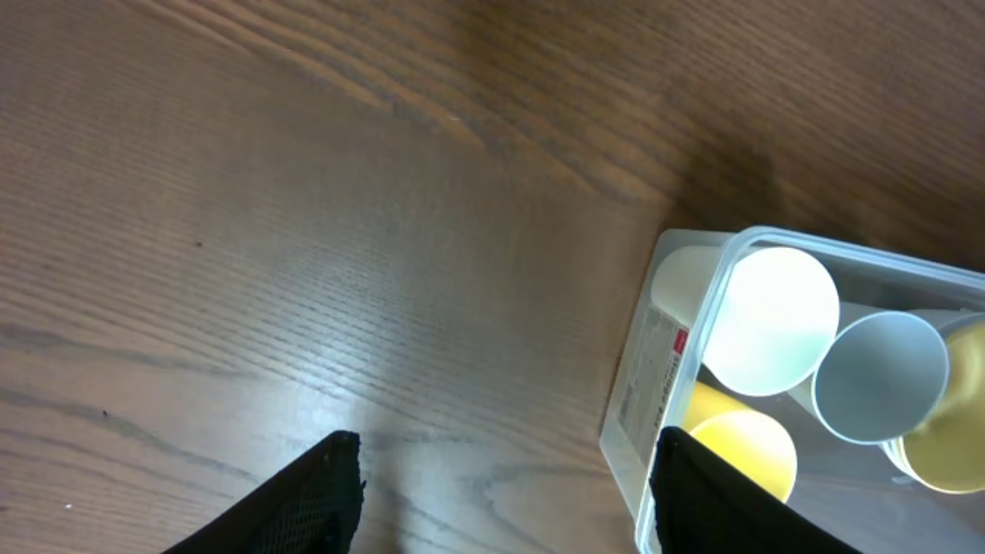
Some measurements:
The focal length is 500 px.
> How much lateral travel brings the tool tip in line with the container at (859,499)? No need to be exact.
0.29 meters right
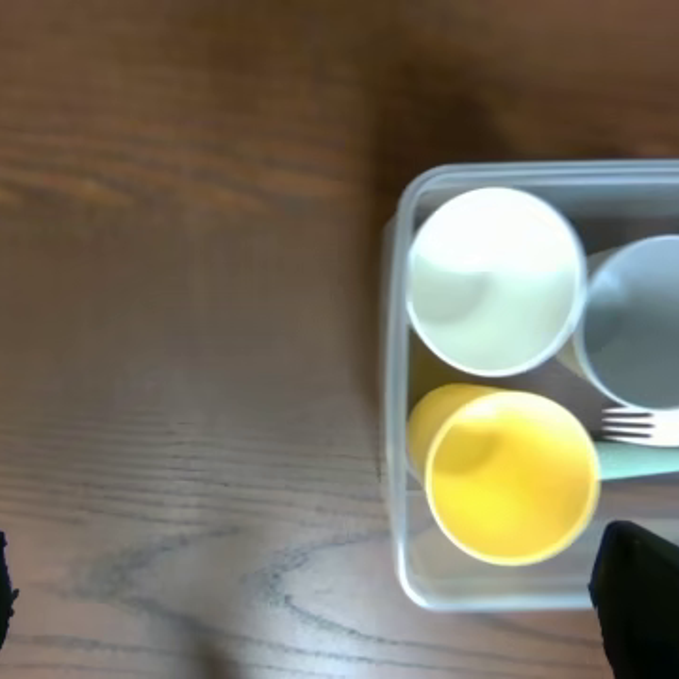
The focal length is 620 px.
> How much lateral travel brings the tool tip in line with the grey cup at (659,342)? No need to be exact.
0.17 meters right
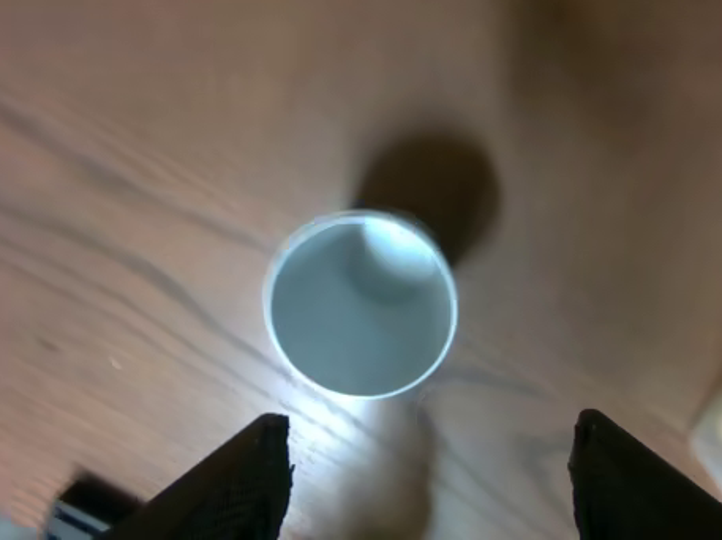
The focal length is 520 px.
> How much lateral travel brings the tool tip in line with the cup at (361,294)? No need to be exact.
0.03 meters left
